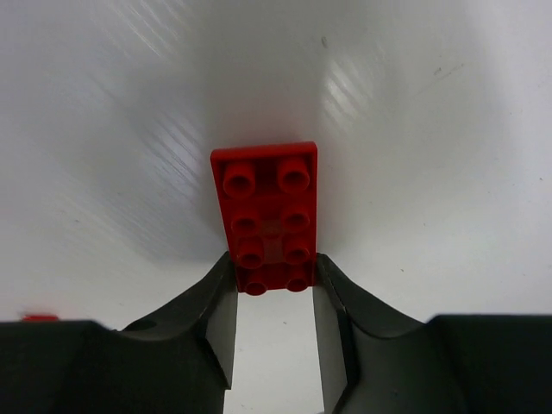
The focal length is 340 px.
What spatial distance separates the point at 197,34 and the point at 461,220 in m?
0.126

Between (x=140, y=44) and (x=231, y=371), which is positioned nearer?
(x=140, y=44)

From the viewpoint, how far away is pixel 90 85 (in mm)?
101

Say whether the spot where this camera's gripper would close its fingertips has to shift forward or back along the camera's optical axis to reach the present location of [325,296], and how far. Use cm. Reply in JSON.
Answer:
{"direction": "back", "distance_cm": 4.3}

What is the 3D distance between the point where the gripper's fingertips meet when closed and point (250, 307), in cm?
4.0

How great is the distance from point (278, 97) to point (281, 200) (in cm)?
3.3

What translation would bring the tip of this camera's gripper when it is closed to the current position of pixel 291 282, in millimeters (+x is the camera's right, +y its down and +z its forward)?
(6, 7, -12)

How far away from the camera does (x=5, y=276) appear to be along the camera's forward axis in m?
0.147

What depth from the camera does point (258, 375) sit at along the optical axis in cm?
22.0

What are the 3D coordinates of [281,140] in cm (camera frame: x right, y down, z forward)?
(0.0, -2.5, 11.7)

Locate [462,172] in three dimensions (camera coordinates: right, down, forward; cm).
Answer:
(7.0, -1.5, 13.1)

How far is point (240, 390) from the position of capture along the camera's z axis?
23.0cm

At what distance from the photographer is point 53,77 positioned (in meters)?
0.099

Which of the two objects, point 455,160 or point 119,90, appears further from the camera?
point 455,160

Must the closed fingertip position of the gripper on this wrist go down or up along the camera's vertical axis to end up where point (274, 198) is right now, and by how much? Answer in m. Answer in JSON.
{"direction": "up", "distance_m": 0.026}

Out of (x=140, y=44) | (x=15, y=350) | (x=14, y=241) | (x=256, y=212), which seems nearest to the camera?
(x=15, y=350)

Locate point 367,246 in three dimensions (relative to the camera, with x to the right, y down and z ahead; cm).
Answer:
(3.8, 1.6, 15.3)

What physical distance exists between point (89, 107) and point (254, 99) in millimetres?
52

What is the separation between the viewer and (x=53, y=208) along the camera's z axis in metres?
0.127

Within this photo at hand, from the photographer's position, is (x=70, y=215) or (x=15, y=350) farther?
(x=70, y=215)

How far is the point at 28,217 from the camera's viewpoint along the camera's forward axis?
129mm

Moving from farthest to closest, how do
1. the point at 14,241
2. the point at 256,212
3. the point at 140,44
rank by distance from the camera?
the point at 14,241 > the point at 256,212 > the point at 140,44

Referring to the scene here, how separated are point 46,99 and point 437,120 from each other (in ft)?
0.416

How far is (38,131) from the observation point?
10.8 centimetres

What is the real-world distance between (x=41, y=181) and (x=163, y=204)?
42mm

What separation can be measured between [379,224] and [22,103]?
0.440 feet

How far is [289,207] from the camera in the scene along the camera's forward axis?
0.377ft
